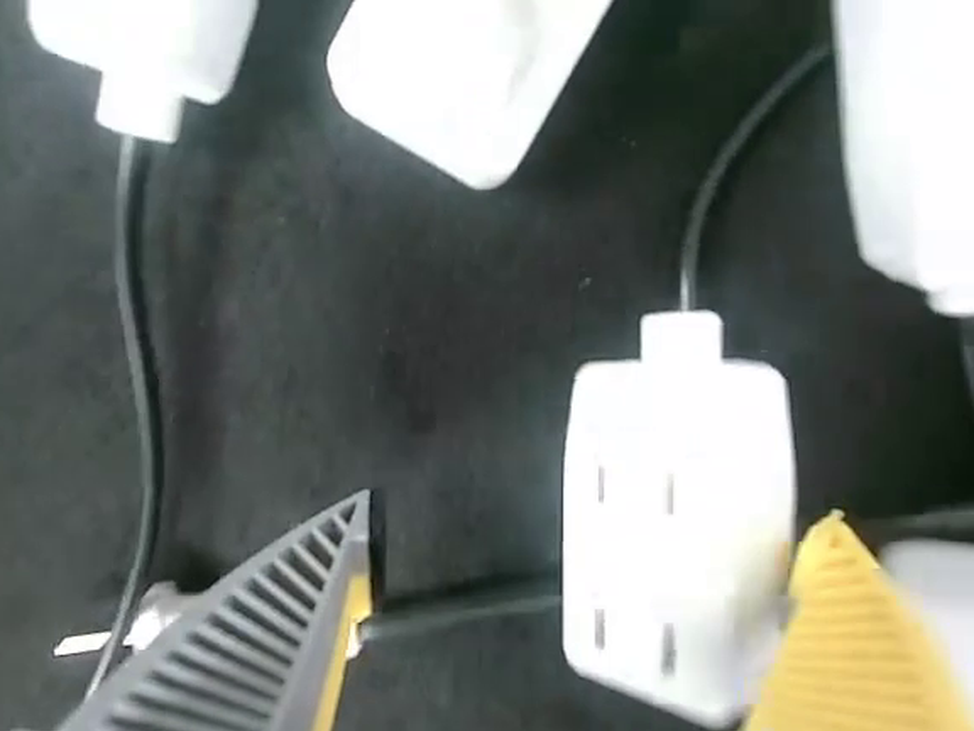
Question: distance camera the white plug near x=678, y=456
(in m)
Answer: 0.111

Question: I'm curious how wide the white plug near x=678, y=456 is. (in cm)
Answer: 3.3

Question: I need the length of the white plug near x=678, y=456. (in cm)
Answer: 5.9

